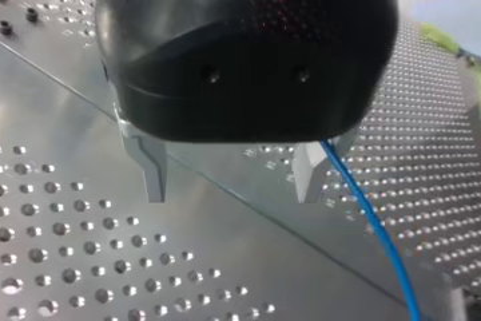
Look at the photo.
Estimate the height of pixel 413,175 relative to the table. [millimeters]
0 millimeters
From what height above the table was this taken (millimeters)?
208 millimeters
